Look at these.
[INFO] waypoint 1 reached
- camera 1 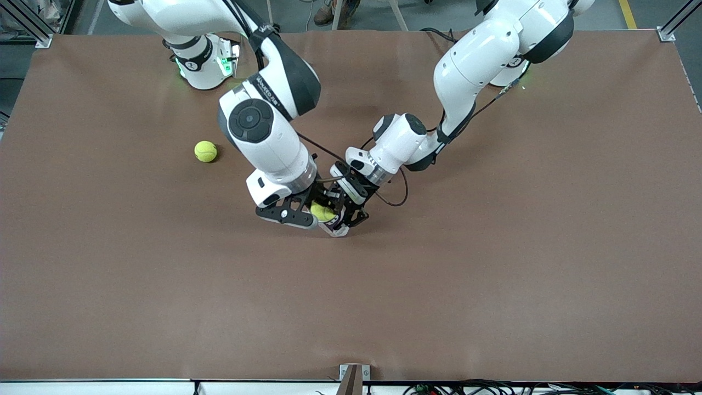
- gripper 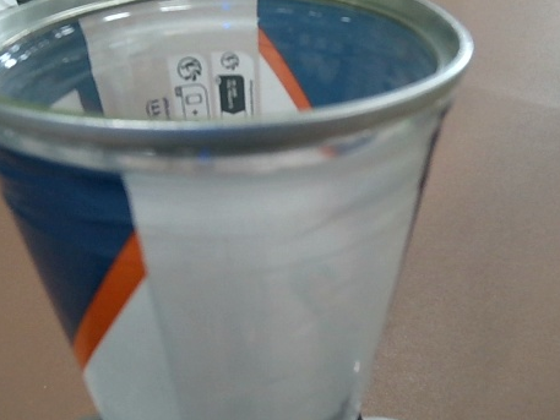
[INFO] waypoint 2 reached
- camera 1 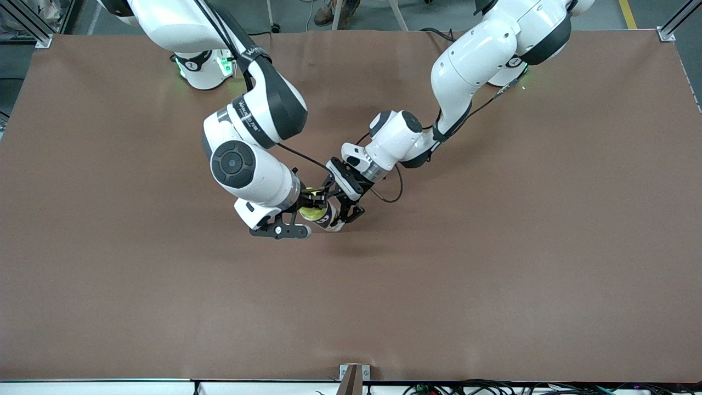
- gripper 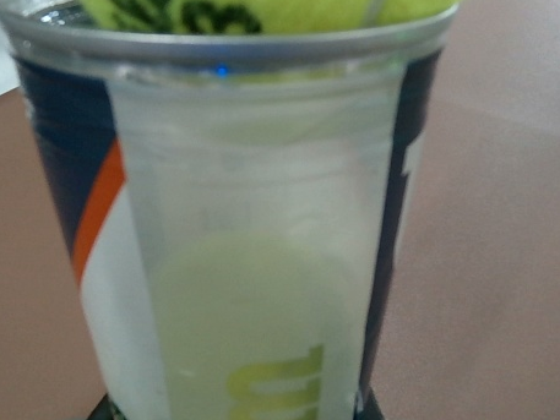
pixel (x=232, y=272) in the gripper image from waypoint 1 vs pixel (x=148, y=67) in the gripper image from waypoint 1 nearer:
pixel (x=232, y=272) in the gripper image from waypoint 1
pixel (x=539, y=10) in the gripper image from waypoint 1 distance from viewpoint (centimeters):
54.2
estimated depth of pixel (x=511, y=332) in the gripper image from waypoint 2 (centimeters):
26.3
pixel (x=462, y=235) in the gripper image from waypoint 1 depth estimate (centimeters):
31.0
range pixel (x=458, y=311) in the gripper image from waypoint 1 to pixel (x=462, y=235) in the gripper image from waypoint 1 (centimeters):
6.1
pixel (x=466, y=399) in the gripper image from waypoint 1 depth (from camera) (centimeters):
23.2
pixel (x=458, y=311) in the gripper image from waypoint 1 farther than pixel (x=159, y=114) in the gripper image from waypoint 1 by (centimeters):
13.6
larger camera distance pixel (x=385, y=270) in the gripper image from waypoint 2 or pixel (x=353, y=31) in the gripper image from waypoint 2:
pixel (x=385, y=270) in the gripper image from waypoint 2
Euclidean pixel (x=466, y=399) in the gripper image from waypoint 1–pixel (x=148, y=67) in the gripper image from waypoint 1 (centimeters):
21.2
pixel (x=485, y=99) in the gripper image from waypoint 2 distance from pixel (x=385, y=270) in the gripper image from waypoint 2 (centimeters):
37.9
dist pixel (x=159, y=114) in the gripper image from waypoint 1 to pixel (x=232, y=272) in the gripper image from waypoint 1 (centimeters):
7.5
